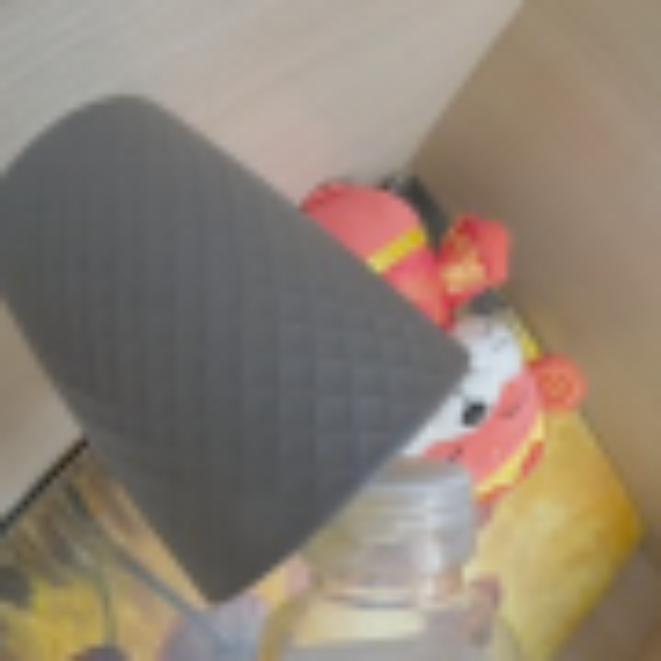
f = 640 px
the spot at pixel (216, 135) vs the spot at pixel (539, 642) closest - the spot at pixel (216, 135)
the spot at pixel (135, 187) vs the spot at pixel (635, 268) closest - the spot at pixel (135, 187)
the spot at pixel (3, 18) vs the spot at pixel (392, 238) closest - the spot at pixel (3, 18)
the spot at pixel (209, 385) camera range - 11.7cm
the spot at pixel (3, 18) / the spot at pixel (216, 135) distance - 12.0cm
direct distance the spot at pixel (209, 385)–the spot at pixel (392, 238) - 25.3cm
